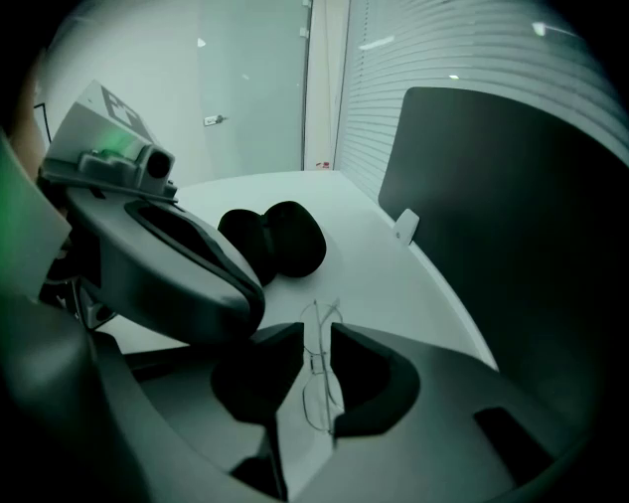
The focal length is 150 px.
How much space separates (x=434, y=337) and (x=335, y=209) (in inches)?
11.03

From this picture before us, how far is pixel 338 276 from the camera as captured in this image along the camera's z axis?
196 millimetres

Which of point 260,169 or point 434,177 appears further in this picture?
point 260,169

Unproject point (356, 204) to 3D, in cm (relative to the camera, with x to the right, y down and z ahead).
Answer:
(9.7, -11.0, 33.3)

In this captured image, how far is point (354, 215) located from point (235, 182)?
1.204 feet

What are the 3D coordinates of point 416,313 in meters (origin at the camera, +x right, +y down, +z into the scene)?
(0.127, 0.078, 0.157)

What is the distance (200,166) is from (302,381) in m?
1.57

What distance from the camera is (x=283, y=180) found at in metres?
0.42

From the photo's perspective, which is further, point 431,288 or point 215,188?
point 215,188

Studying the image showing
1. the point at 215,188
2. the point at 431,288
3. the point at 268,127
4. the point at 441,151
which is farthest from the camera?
the point at 268,127

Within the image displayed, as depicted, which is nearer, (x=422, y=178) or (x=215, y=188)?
(x=422, y=178)

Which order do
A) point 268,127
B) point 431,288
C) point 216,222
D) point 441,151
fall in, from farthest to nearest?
point 268,127 > point 216,222 > point 431,288 > point 441,151

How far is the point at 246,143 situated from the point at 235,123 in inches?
7.19

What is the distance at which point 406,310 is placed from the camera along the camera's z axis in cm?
16.1

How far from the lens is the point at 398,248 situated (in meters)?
0.24

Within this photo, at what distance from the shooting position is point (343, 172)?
1.603 ft

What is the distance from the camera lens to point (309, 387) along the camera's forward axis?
0.11 metres

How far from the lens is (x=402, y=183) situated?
0.724 ft

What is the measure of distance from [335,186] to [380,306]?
0.34 meters

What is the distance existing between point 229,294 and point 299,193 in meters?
0.35

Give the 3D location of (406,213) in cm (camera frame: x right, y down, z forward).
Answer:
(15.5, -6.4, 22.4)

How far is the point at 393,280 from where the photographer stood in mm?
192

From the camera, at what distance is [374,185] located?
0.36 metres
